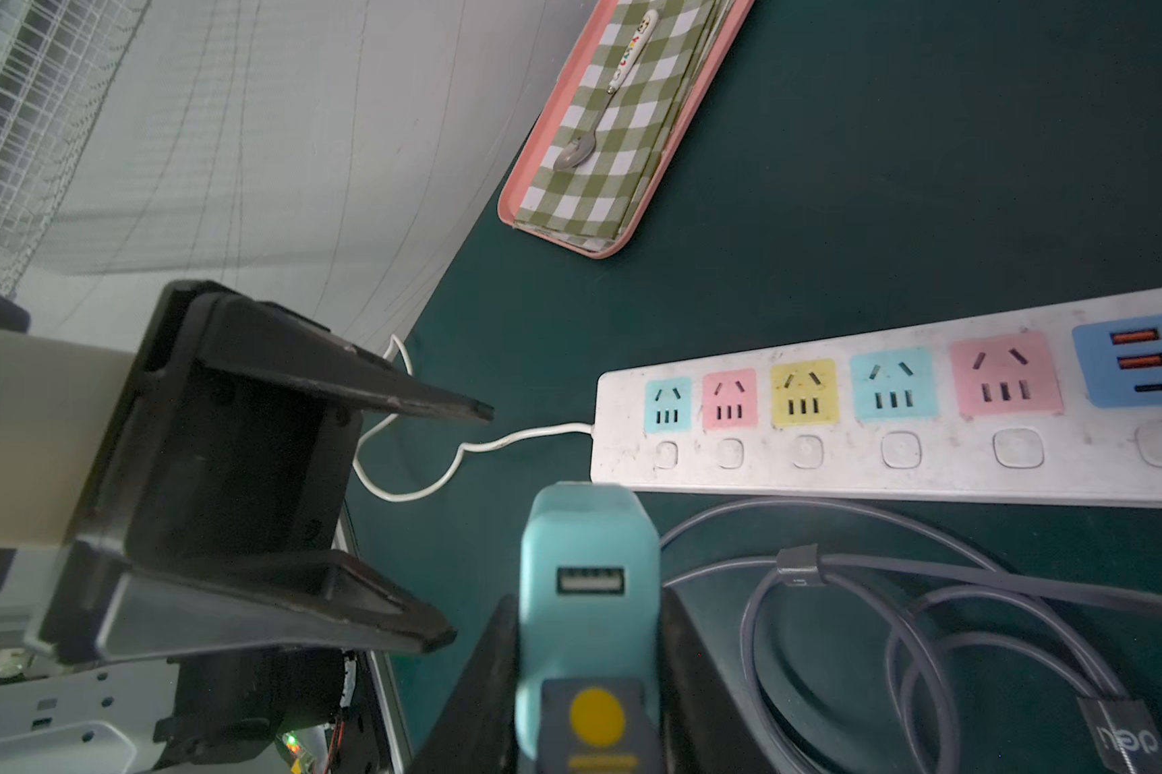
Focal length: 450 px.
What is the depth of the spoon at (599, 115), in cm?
44.7
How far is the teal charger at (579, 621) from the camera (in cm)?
7.8
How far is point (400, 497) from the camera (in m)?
0.496
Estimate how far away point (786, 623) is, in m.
0.249
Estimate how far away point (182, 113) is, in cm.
44.5
